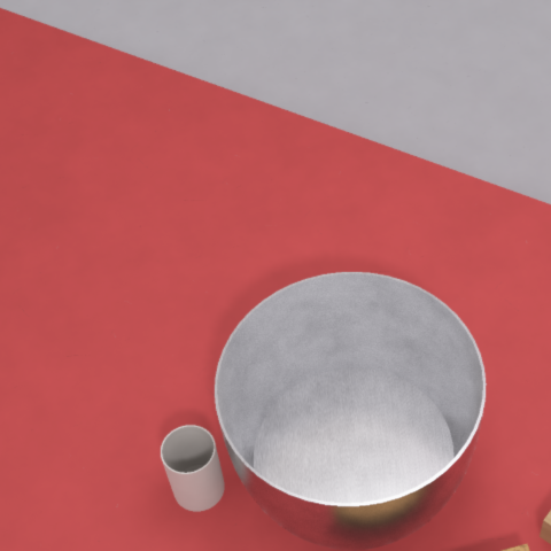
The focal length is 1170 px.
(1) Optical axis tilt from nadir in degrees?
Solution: 37
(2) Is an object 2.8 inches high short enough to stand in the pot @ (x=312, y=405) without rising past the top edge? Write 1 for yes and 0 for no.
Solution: 1
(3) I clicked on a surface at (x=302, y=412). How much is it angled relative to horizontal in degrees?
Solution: 0
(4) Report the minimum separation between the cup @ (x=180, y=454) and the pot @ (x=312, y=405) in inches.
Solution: 0.4
